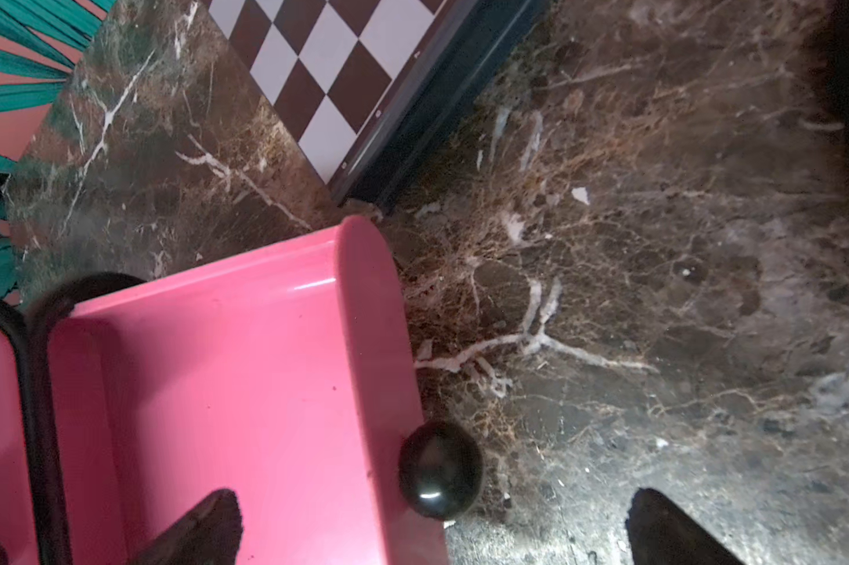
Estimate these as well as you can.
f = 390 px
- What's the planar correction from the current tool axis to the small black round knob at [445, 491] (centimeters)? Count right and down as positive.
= [0.4, 2.7]
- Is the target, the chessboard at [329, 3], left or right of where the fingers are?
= left
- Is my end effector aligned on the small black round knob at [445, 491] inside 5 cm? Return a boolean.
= True
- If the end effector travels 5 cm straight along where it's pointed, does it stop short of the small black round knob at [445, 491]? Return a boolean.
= False
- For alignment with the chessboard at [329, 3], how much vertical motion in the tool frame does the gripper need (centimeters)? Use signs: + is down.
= -11.6
